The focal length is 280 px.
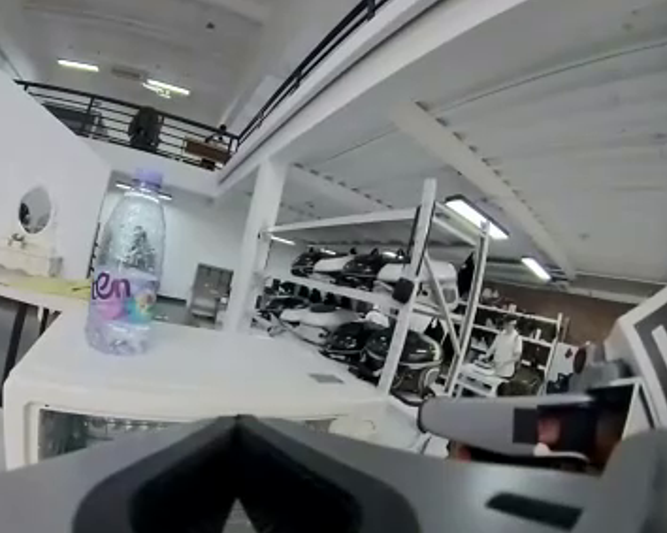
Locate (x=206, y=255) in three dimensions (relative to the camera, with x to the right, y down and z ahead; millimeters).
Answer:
(-2506, -247, 5262)

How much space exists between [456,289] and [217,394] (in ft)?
4.931

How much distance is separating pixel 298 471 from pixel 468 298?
6.042 ft

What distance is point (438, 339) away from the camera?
67.19 inches

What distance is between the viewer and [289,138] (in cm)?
262.5

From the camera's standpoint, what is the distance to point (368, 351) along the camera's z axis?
143.8 cm

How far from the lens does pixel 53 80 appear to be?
3011mm

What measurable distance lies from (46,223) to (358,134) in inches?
144.22

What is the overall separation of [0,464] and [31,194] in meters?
3.675

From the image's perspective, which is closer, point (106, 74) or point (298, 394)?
point (298, 394)

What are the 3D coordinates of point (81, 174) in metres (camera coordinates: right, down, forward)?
(-2.968, -1.229, 2.464)

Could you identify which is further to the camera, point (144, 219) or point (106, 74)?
point (106, 74)

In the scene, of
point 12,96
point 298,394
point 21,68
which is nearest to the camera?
point 298,394

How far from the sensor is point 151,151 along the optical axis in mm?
4232

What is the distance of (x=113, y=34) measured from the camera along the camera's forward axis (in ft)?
11.238

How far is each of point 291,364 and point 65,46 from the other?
703.9 cm

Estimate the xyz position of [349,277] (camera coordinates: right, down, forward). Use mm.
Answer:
(96, 66, 1734)

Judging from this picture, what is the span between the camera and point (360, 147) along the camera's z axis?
293.4 centimetres

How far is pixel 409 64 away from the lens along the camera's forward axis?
1.451m

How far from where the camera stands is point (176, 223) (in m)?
4.876

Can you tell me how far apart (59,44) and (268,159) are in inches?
207.36

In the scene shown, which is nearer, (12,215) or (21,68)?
(12,215)

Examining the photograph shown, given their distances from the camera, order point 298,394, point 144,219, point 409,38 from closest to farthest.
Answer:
point 144,219 < point 298,394 < point 409,38
